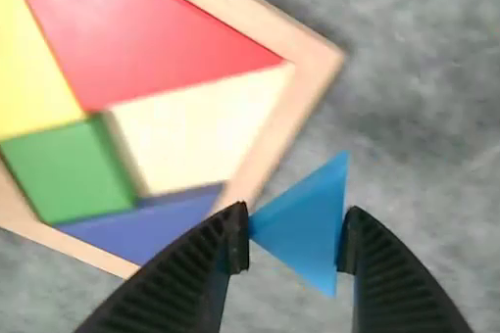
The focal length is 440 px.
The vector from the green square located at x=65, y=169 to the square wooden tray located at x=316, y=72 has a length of 4 inches.
